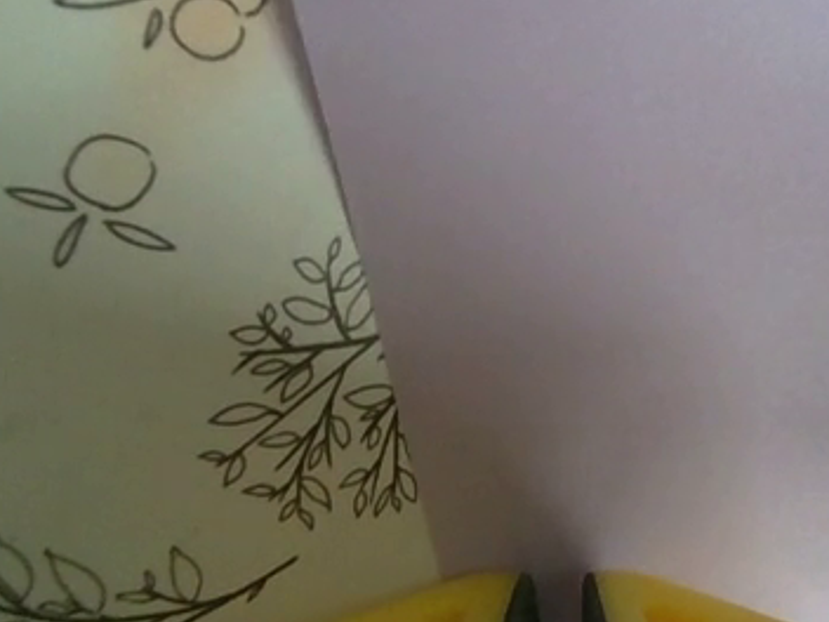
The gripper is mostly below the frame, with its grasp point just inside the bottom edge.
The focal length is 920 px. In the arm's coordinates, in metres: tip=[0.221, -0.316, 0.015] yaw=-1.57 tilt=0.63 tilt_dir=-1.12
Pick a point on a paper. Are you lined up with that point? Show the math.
Paper: at (93, 455)
Spot straight below the gripper: (547, 604)
Offset right in the image ≈ -0.040 m
Offset up in the image ≈ 0.026 m
Image right, in the arm's axes = (cos(yaw), sin(yaw)) = (cos(-1.57), sin(-1.57)) = (0.001, -1.000)
Image up, in the arm's axes = (-sin(yaw), cos(yaw)) = (1.000, 0.001)
Move = offset right · image right + offset up · image up = -0.040 · (0.001, -1.000) + 0.026 · (1.000, 0.001) = (0.026, 0.040) m
Target = tip + move = (0.221, -0.316) + (0.026, 0.040) = (0.247, -0.276) m
Length of the move = √(0.026² + 0.040²) = 0.048 m
Lined up (within 0.02 m)? 0.048 ≥ 0.02, so no
